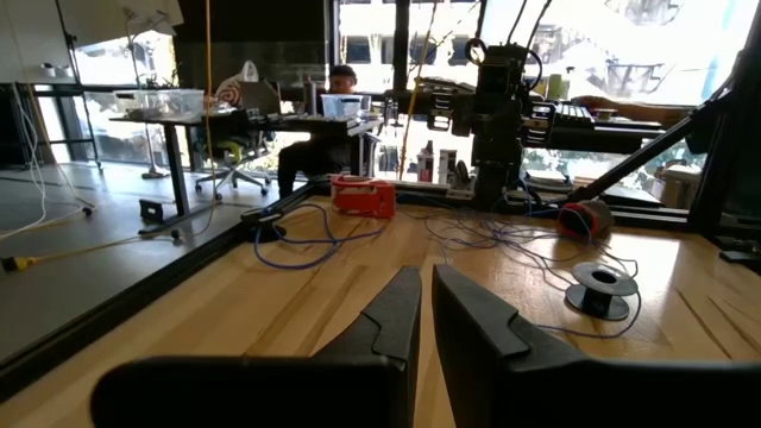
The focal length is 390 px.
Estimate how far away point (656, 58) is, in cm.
279.6
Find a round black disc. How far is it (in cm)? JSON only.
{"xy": [614, 313], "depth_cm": 42.7}
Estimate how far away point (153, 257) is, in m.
2.561
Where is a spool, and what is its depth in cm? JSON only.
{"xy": [607, 284], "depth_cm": 42.2}
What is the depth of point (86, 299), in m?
2.053
